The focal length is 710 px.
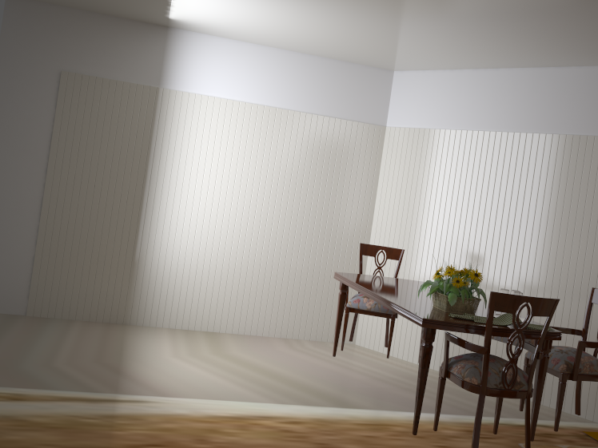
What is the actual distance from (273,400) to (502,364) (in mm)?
1574

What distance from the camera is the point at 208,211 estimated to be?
593 cm

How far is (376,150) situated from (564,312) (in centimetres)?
215

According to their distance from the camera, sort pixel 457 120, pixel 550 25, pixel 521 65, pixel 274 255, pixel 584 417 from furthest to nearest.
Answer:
pixel 274 255 > pixel 457 120 > pixel 521 65 > pixel 584 417 > pixel 550 25

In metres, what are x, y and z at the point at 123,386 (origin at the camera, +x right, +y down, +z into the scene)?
(-1.02, 0.94, 4.20)

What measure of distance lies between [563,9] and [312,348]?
334 cm

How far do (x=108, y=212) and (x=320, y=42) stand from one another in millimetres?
2178

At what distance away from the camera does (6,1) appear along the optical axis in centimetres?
550

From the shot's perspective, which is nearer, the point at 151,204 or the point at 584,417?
the point at 584,417

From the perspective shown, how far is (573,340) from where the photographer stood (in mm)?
4889

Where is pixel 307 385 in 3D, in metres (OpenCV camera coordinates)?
(0.06, 1.07, 4.73)

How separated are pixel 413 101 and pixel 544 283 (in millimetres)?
1939

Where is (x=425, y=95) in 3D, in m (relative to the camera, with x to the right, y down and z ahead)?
(1.08, -1.10, 5.94)

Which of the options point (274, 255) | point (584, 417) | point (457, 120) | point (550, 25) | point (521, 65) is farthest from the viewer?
point (274, 255)

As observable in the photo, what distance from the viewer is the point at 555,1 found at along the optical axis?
12.0ft

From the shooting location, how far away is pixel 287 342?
597 centimetres

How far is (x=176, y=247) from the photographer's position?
5.90 meters

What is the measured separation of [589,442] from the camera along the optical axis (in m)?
4.26

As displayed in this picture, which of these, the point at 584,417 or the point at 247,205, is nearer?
the point at 584,417

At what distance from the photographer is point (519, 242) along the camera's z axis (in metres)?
5.22

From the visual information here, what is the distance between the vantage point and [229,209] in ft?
19.6

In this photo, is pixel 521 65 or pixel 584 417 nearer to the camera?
pixel 584 417

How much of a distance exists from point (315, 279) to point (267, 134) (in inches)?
52.1
